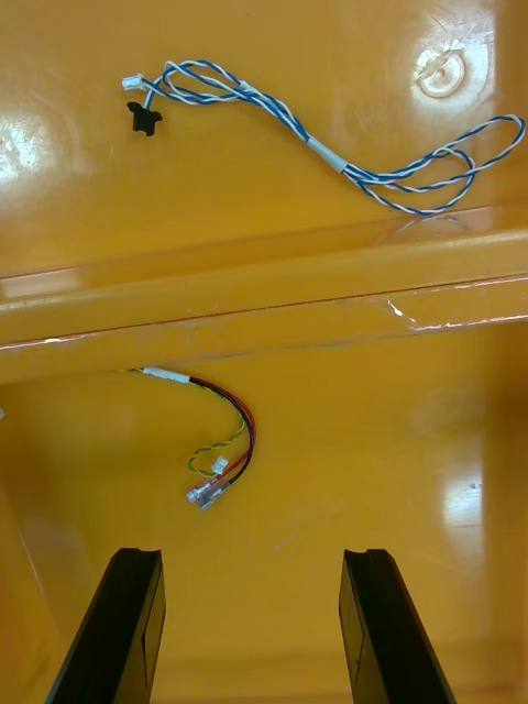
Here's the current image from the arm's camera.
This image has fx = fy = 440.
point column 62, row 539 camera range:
0.26 meters
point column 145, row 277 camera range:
0.16 meters
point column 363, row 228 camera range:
0.20 meters
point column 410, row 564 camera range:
0.26 meters
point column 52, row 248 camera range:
0.21 meters
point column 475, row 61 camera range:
0.18 meters
